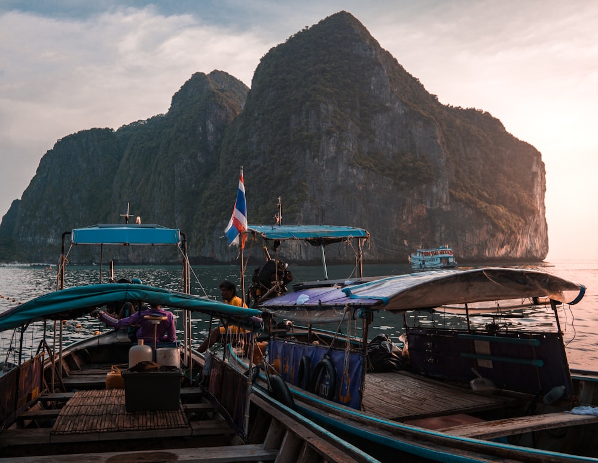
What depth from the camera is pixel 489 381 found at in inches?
289

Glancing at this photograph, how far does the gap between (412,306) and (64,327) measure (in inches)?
970

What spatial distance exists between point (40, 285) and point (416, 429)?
188ft

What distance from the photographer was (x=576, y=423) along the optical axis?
5.67m

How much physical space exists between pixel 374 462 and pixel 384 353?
4914mm

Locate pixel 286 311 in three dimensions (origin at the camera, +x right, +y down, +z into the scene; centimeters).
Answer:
(-22, 138, 838)

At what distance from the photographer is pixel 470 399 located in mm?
6926

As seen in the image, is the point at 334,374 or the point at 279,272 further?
the point at 279,272

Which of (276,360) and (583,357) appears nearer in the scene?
(276,360)

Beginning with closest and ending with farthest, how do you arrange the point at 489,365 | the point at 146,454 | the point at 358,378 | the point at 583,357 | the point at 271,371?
the point at 146,454, the point at 358,378, the point at 489,365, the point at 271,371, the point at 583,357

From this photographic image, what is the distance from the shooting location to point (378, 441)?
528 cm

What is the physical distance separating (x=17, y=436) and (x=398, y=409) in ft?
15.1

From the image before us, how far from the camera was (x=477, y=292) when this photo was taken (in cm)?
658

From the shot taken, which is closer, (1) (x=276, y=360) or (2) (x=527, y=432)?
(2) (x=527, y=432)

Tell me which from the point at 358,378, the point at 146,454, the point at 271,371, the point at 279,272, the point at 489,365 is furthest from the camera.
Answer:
the point at 279,272

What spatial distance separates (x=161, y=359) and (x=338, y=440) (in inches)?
147

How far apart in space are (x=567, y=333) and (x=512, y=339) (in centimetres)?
1797

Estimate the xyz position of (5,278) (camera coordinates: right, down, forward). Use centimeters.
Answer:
(-4389, 705, 7275)

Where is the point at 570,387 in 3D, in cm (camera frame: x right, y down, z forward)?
(357, 205, 642)

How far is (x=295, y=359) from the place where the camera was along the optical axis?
8078 millimetres

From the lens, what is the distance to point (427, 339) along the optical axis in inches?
337

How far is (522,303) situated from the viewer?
8.18m

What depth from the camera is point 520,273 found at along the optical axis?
6457mm
